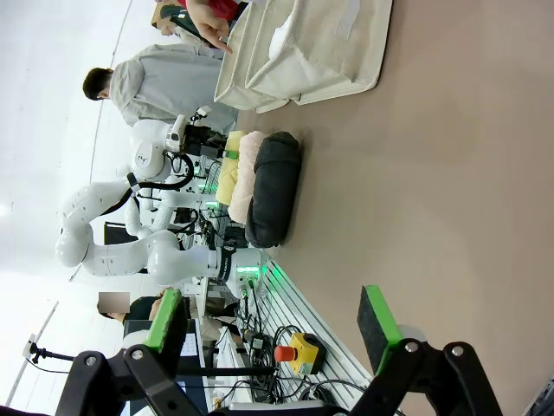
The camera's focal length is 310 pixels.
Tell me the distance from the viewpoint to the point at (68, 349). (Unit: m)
2.908m
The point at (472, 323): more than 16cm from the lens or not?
yes
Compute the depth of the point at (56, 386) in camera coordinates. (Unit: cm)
224.5cm
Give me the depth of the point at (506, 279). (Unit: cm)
18.6cm
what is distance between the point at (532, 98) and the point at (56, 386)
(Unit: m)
3.672m
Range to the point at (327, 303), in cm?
42.0cm
